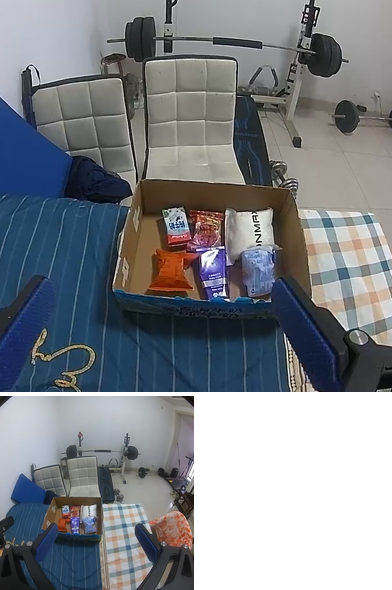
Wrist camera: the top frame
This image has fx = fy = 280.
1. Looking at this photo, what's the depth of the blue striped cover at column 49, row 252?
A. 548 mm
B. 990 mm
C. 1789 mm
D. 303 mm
A.
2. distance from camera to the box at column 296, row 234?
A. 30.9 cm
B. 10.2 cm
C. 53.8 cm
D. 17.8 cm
C.
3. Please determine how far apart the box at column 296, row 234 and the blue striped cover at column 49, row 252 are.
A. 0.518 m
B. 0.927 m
A.
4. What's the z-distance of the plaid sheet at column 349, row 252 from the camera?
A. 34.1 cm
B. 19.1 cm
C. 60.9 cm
C.
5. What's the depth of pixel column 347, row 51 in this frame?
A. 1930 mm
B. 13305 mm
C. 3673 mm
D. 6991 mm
A.
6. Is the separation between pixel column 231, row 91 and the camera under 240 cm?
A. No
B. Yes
B.
